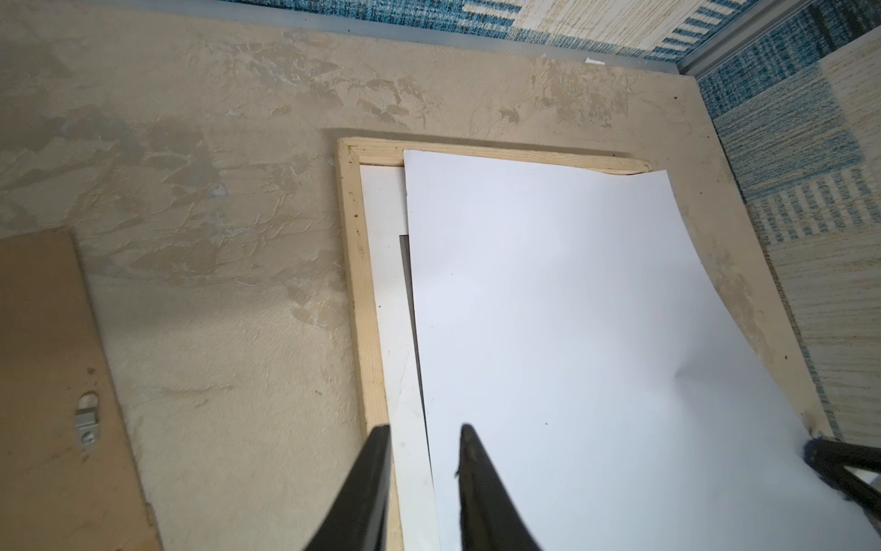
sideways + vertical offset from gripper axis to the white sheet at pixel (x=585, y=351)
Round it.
Aligning the claw with the white sheet at pixel (x=585, y=351) in the end effector's frame takes 15 centimeters to the right and 10 centimeters down.
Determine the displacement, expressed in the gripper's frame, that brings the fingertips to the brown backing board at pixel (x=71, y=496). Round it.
Go 17 centimeters to the left, 7 centimeters down and 2 centimeters forward.
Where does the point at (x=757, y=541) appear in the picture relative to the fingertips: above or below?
In the picture, the point at (x=757, y=541) is below the fingertips.
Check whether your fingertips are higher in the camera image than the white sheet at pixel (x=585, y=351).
No.
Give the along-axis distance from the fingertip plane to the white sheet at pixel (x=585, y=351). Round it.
Still 15 centimeters.
